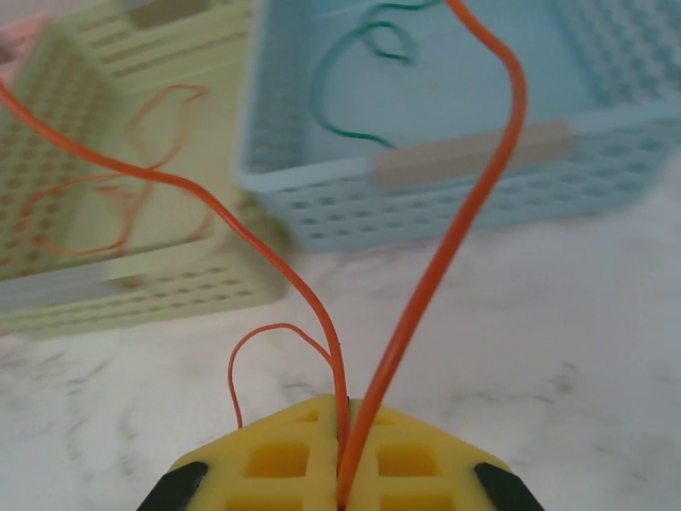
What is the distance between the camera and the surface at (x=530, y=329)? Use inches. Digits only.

8.3

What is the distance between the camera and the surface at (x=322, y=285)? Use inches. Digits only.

10.0

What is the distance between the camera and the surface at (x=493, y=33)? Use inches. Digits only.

12.6

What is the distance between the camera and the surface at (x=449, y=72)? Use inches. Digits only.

12.3

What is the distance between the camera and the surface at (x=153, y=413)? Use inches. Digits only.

9.6

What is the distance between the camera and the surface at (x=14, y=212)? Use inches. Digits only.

11.9

